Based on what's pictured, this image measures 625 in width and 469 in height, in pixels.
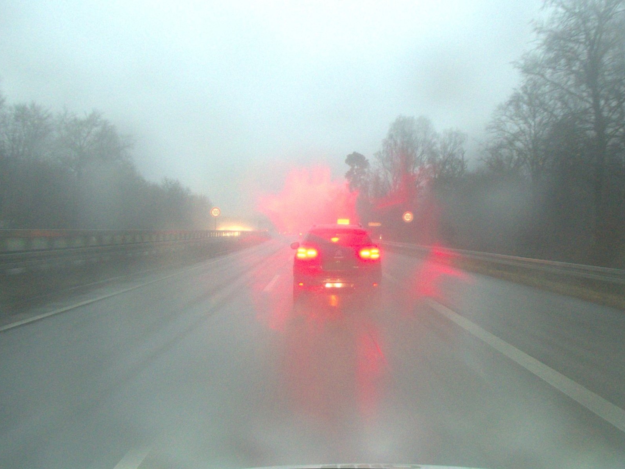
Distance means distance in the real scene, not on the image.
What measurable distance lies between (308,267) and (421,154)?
37337 millimetres

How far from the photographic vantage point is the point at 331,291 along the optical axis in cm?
1140

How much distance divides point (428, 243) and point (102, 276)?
32.8 m

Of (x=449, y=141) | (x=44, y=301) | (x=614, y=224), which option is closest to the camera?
(x=44, y=301)

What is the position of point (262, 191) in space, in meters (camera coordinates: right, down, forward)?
(-3.79, -3.12, 47.93)

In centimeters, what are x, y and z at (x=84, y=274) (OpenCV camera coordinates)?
(-607, 102, 1712)

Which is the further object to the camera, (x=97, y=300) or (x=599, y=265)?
(x=599, y=265)

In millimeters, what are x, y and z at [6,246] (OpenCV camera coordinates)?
(-6913, 260, 14558)

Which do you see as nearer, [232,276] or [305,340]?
[305,340]

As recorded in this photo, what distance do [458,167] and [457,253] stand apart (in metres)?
6.14

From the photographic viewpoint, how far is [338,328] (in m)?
11.4

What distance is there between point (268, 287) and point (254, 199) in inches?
1443

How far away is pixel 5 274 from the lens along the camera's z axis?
14521 mm

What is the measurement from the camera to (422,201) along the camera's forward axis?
156 feet

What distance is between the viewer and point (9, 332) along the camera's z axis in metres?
9.79

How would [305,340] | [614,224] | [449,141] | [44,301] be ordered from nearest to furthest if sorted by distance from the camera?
[305,340] → [44,301] → [614,224] → [449,141]

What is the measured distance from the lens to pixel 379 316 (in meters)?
11.6

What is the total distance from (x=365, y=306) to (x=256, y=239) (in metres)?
36.9

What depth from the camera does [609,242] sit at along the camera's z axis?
2263 centimetres

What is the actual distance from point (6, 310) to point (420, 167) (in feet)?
126

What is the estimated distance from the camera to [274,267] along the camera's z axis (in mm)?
11561

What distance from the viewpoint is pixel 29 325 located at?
10.3m

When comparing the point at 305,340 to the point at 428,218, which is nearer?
the point at 305,340
